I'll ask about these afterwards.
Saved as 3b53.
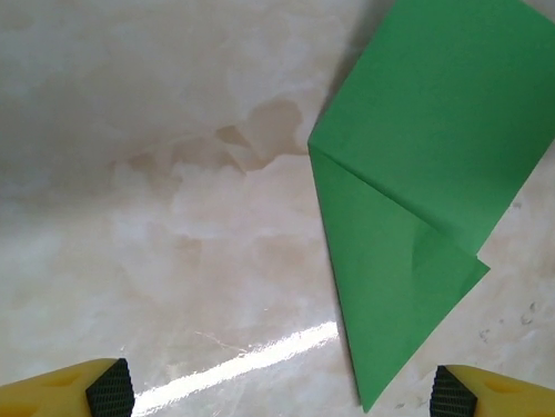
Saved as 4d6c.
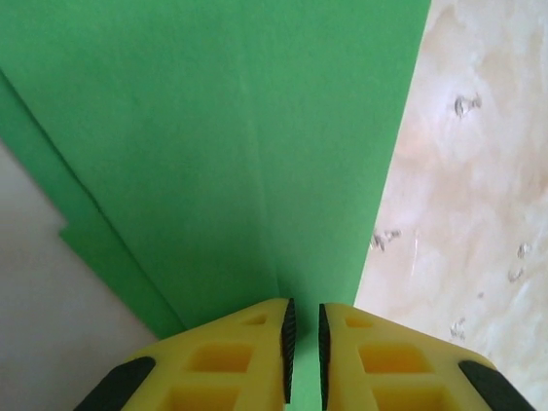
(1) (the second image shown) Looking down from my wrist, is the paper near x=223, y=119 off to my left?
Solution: yep
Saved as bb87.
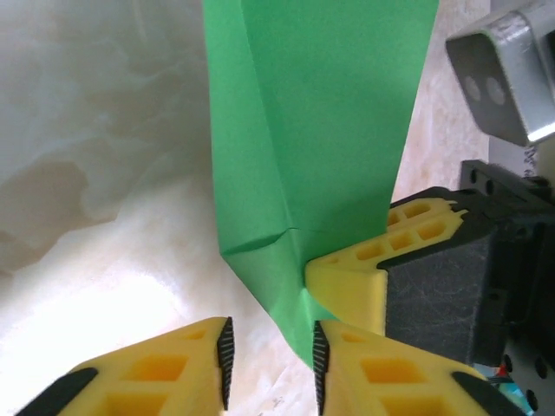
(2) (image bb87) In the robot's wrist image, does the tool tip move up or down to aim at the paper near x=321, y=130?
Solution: up
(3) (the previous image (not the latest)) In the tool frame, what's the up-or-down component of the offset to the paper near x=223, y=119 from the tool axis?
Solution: up 4.9cm
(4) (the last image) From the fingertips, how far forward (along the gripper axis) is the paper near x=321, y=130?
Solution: around 4.6cm
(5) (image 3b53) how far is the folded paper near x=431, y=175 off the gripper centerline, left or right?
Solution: right 6.8cm
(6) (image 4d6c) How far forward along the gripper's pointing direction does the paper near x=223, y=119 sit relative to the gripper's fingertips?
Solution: around 0.7cm
